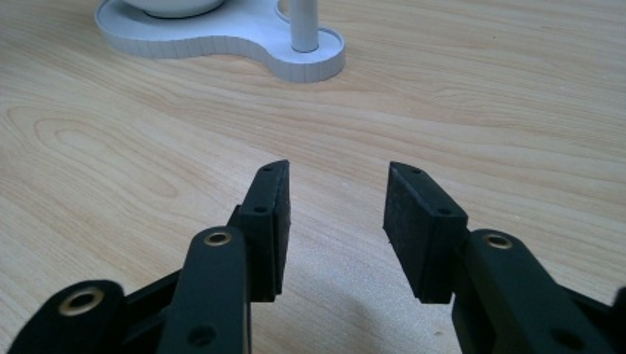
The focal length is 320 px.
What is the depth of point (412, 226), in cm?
8.4
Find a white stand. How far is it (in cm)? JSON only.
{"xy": [244, 30], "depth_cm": 25.3}
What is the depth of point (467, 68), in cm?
23.6
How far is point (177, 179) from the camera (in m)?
0.17
